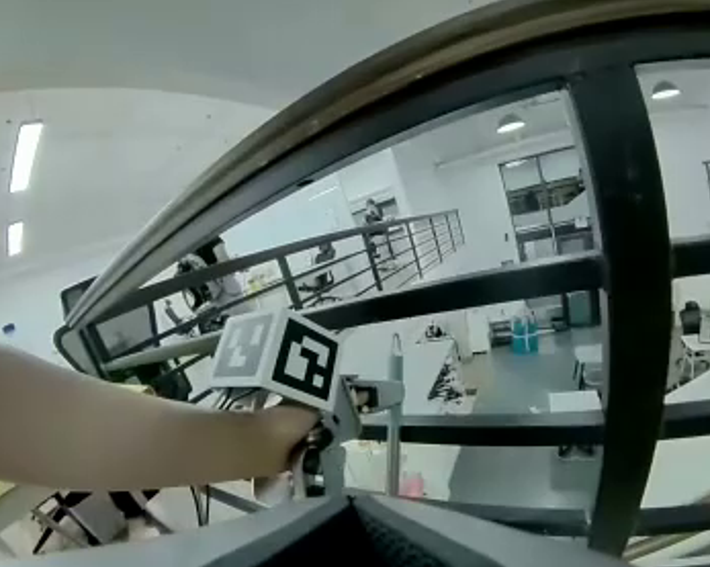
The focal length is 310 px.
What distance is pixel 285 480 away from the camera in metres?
0.246

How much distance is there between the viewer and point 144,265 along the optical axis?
1.792 feet

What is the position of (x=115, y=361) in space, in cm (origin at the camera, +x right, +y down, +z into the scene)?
(-81.5, 23.2, 86.9)

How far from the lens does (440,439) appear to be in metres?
0.355

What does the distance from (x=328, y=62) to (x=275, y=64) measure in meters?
0.772

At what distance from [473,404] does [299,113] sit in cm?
590.7

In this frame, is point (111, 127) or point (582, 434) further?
point (111, 127)

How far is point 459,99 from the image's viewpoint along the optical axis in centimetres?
24.7

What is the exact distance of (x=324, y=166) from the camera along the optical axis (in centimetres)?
32.5

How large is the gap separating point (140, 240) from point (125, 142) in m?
4.509

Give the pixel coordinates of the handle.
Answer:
(395, 437)

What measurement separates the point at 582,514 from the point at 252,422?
46.0cm

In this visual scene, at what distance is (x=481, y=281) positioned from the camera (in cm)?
28.7

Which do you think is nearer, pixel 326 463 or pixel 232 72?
pixel 326 463

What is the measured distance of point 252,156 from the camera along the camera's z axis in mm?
348

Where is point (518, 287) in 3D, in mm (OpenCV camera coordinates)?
(151, 0, 271)

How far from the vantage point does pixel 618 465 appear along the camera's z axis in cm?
24.4

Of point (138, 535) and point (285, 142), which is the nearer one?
point (285, 142)
